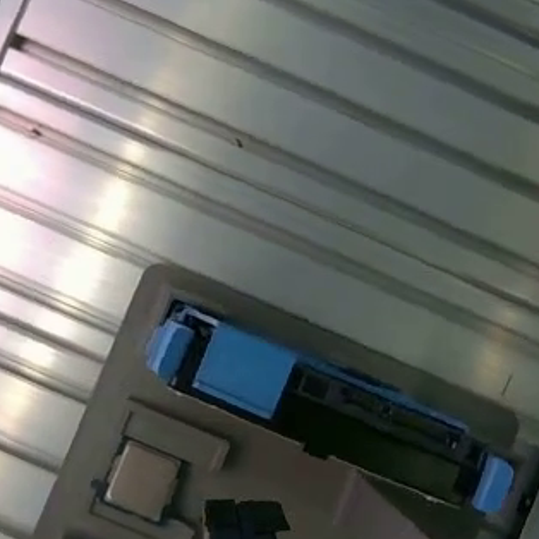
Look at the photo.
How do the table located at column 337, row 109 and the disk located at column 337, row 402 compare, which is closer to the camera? disk
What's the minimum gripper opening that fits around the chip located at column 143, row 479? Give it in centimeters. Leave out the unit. 3.2
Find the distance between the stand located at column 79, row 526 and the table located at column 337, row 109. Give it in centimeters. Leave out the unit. 26.1
